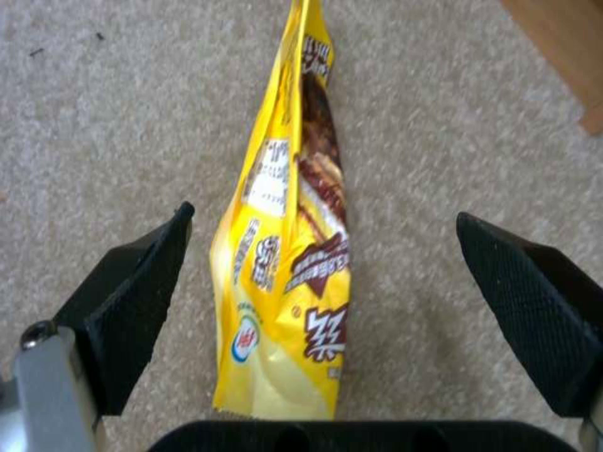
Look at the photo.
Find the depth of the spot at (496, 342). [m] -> 0.169 m
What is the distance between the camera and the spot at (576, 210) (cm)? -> 20.4 cm
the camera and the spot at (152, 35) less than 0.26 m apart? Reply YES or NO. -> YES
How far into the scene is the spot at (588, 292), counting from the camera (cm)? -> 7.6 cm
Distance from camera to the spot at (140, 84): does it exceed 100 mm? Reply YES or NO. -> YES
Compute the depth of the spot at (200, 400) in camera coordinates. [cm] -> 15.2 cm
